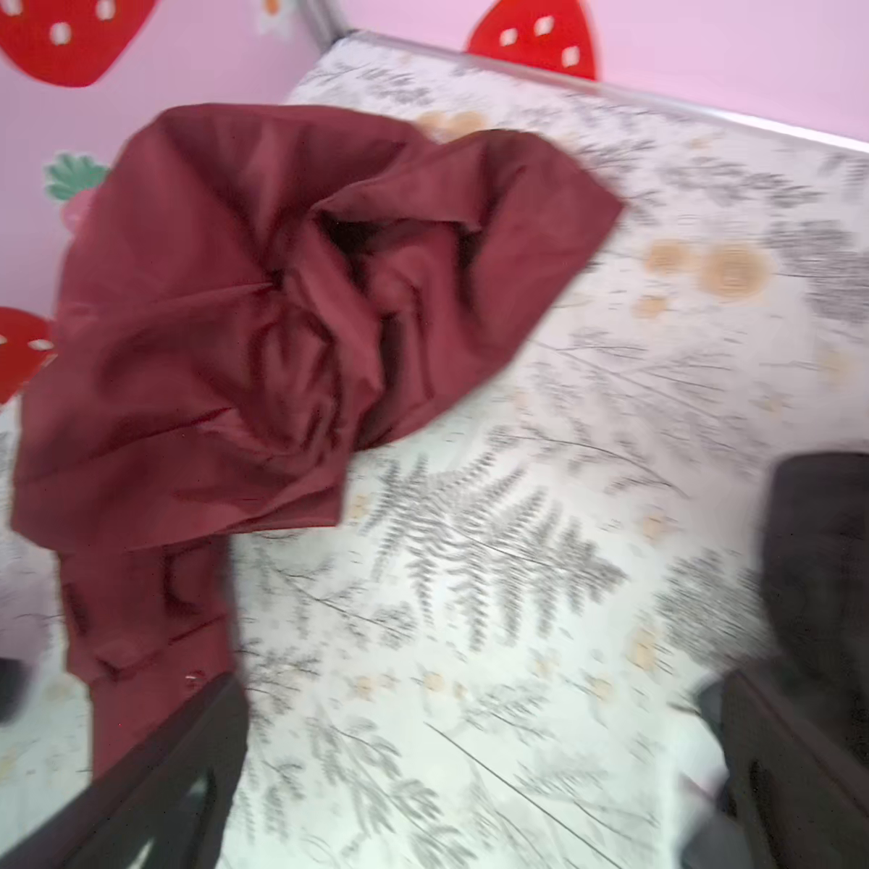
L/R offset to the maroon garment seen at column 311, row 269 - left: 11.2 cm
the maroon garment seen at column 311, row 269 z distance from camera - 32.8 cm
